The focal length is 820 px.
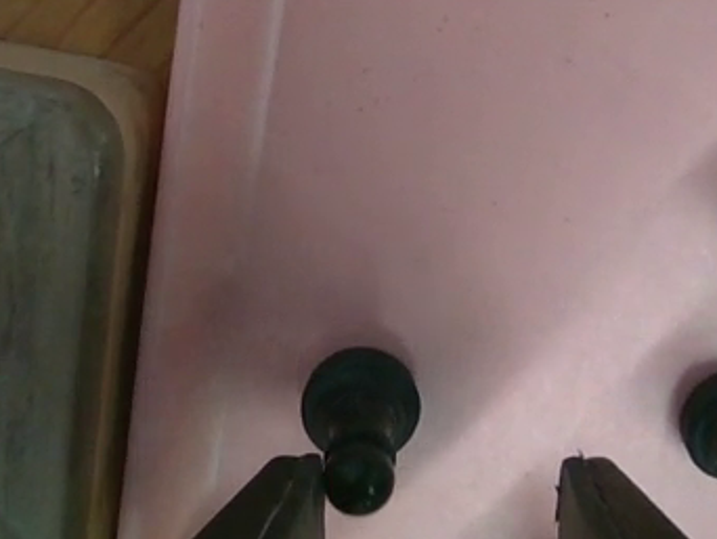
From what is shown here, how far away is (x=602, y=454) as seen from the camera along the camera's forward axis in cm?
11.7

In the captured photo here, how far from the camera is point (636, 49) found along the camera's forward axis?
0.326ft

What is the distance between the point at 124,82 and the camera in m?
0.096

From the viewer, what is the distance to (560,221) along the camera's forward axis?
106 millimetres

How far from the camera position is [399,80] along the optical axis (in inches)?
3.99

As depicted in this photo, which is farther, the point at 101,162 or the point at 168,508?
the point at 168,508

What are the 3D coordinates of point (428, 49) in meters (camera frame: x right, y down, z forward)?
(0.009, -0.027, 0.100)

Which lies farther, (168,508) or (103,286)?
(168,508)

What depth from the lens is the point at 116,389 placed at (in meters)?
0.098

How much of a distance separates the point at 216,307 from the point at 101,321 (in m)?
0.020

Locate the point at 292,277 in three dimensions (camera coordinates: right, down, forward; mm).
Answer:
(-8, 1, 109)

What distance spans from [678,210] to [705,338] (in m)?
0.019

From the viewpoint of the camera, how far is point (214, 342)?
11.0 centimetres

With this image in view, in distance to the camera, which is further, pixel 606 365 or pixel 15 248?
pixel 606 365

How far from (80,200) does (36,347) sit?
0.055 ft

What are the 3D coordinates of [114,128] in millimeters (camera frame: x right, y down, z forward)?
(-25, -14, 85)

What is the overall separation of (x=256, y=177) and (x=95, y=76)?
0.023 metres

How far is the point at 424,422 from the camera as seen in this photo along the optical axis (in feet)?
0.379

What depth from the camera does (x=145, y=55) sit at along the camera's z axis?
104mm

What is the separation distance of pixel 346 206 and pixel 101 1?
39 mm
